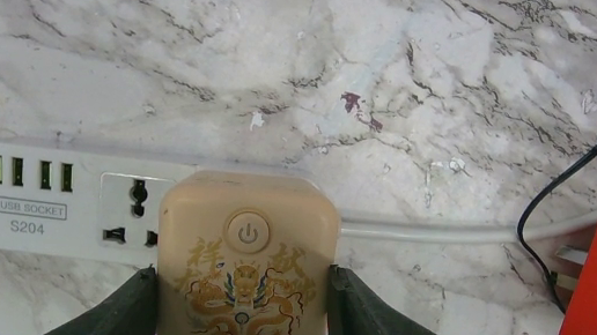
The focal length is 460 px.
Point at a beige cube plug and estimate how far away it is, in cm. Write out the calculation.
Location: (248, 240)
Edges: (159, 260), (327, 271)
Apparent size = sqrt((327 - 159)**2 + (271 - 260)**2) = 168 px
Actual size ~ 5.3 cm
Depth = focal length * actual size / apparent size = 460 * 5.3 / 168 = 14.5 cm
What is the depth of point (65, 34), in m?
0.212
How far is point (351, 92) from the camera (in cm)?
21.8
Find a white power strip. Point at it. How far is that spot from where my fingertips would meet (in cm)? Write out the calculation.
Where the fingertips would meet: at (250, 281), depth ~ 14.9 cm
White power strip: at (37, 198), depth ~ 21.3 cm
Ahead = object depth - fingertip depth = 21.3 - 14.9 = 6.4 cm
Right of the fingertips ~ -10.3 cm
Down from the fingertips ~ -3.1 cm
Total distance = sqrt(ahead**2 + right**2 + down**2) = sqrt(6.4**2 + (-10.3)**2 + (-3.1)**2) = 12.5 cm
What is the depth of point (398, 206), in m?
0.229
